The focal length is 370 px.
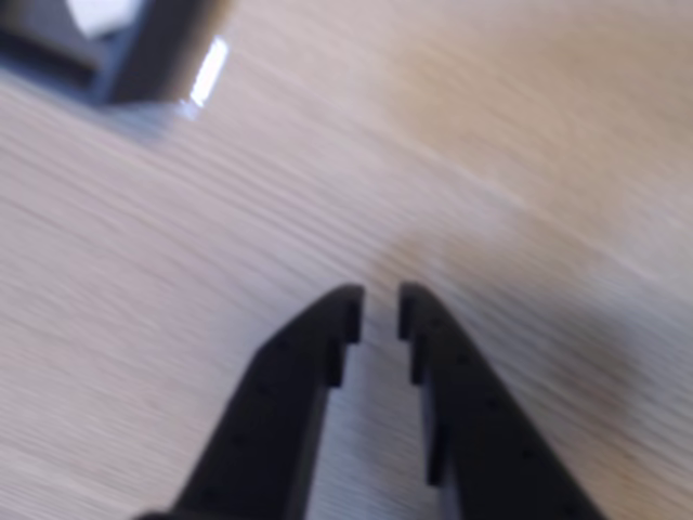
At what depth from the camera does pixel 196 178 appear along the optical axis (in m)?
0.15

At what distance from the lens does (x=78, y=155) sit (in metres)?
0.15

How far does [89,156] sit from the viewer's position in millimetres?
152

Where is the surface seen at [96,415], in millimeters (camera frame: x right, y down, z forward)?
(-106, 64, 161)

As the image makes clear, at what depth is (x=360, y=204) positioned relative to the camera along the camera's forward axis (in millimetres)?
153

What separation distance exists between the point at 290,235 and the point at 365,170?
0.04 meters

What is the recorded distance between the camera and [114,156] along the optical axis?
0.15m

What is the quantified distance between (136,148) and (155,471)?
0.14 meters

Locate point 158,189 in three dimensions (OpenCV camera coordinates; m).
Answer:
(-0.075, -0.031, 0.153)

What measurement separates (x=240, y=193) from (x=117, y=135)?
5.4 centimetres

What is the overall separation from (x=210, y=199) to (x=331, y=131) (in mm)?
56

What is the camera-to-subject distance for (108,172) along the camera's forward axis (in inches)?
6.01

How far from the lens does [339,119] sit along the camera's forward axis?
15.0 cm

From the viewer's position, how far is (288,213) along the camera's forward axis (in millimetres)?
153

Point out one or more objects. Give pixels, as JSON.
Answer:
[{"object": "box", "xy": [152, 53]}]
